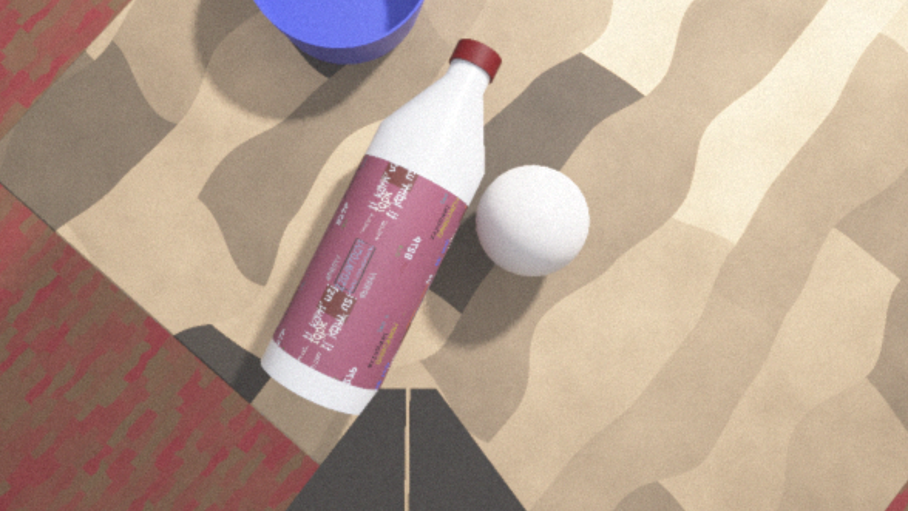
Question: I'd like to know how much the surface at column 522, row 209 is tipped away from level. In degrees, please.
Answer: 22 degrees

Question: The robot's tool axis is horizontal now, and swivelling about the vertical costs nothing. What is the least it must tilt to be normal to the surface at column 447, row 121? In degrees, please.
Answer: 63 degrees

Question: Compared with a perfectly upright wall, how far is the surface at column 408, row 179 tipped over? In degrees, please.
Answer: 86 degrees

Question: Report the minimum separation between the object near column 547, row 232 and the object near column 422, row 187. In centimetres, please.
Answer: 0.5 cm

